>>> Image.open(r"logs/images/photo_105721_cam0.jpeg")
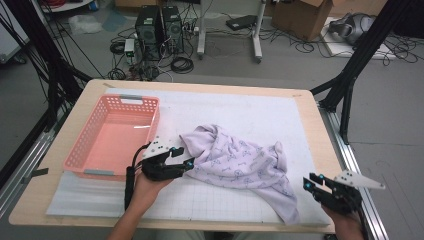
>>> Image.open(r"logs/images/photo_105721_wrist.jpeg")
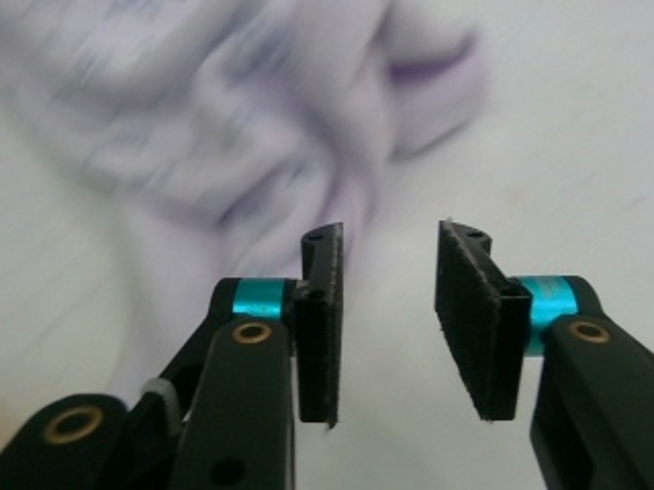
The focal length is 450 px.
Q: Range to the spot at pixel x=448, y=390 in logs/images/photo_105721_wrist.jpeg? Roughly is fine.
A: Around 6in.
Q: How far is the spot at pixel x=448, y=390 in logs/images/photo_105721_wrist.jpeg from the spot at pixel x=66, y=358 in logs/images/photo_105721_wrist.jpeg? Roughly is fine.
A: Roughly 6in in a straight line.
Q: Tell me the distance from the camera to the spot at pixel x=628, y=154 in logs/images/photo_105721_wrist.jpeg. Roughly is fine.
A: About 9in from the camera.
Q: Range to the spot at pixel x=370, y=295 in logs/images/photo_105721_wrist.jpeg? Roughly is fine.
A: Maybe 7in.
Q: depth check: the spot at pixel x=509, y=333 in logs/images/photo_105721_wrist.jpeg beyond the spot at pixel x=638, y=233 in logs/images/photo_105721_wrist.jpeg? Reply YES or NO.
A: NO
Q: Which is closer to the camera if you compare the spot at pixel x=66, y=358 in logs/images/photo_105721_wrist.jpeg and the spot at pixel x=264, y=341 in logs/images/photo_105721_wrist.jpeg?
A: Going with the spot at pixel x=264, y=341 in logs/images/photo_105721_wrist.jpeg.
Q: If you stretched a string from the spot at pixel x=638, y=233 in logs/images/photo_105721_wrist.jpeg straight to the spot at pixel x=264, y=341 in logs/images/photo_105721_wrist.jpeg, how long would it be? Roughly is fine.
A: Roughly 8in in a straight line.
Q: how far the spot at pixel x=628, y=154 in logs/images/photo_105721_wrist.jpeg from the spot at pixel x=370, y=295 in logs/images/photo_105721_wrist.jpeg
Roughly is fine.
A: Estimated: 6in.
